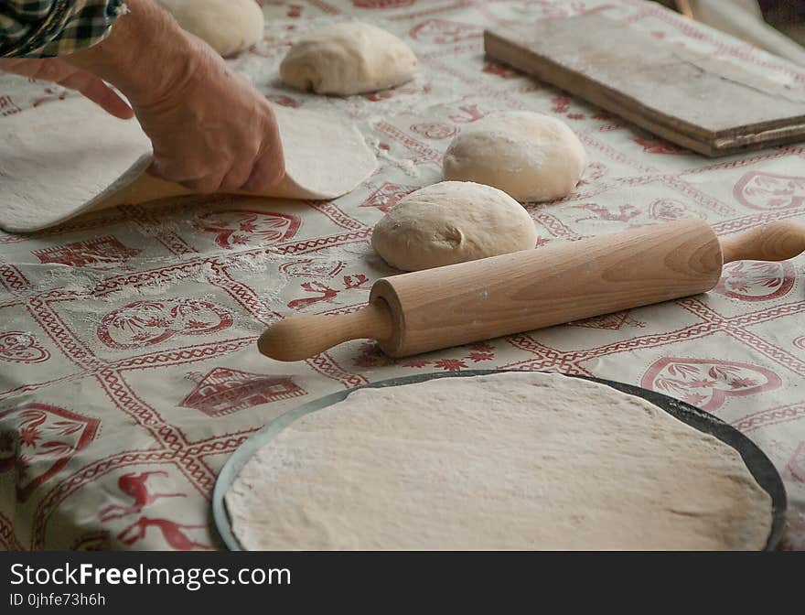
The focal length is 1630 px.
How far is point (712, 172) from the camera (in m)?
1.365
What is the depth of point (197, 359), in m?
1.054
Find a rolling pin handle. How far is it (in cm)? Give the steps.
Position in the image: (324, 332)
Edge pixels: (257, 347), (391, 318)
Size in pixels = √((391 - 257)² + (347 - 318)²) = 137 px
Actual size ≈ 8.5 cm
Distance from the camera = focal length × actual size / size in pixels = 1630 × 8.5 / 137 = 101.1 cm
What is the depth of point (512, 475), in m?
0.900
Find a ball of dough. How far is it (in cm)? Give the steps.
Position in the image: (452, 227)
Edge pixels: (371, 236), (531, 218)
Size in pixels = √((531 - 371)² + (236 - 218)²) = 161 px
Actual size ≈ 11.5 cm
Distance from the camera = focal length × actual size / size in pixels = 1630 × 11.5 / 161 = 116.4 cm
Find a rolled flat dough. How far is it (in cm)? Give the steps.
Position in the image: (496, 475)
Edge pixels: (240, 475), (767, 493)
Size in pixels = √((767 - 240)² + (493 - 475)²) = 527 px
Actual size ≈ 29.1 cm
Distance from the camera = focal length × actual size / size in pixels = 1630 × 29.1 / 527 = 90.0 cm
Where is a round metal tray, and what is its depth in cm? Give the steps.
Position in the image: (660, 402)
Edge pixels: (230, 457), (756, 447)
Size in pixels = √((756 - 230)² + (457 - 447)²) = 526 px
Actual size ≈ 30.0 cm
Distance from the camera = focal length × actual size / size in pixels = 1630 × 30.0 / 526 = 93.0 cm
